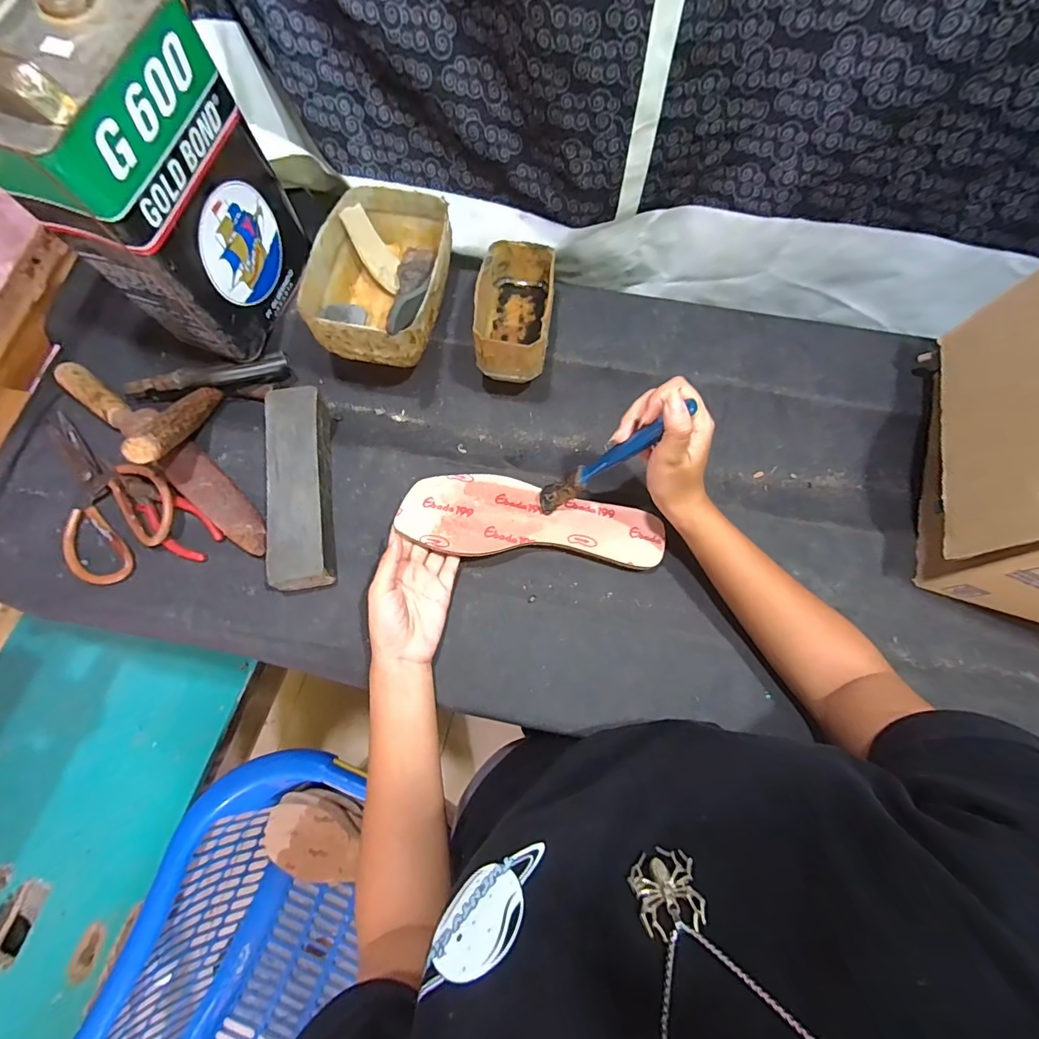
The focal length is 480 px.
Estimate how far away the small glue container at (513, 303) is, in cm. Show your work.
Endpoints: (519, 242), (505, 383)
True size: about 14.7 cm
Size in the image = sqrt((519 - 505)^2 + (383 - 242)^2) = 142 px
Depth = focal length * true size / size in the image = 480 * 14.7 / 142 = 49.7 cm
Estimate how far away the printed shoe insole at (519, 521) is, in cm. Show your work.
Endpoints: (397, 509), (665, 529)
True size: about 25.2 cm
Size in the image = sqrt((665 - 397)^2 + (529 - 509)^2) = 269 px
Depth = focal length * true size / size in the image = 480 * 25.2 / 269 = 45.0 cm
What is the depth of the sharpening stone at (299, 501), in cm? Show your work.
Endpoints: (299, 386), (300, 590)
True size: about 19.4 cm
Size in the image = sqrt((300 - 299)^2 + (590 - 386)^2) = 204 px
Depth = focal length * true size / size in the image = 480 * 19.4 / 204 = 45.6 cm
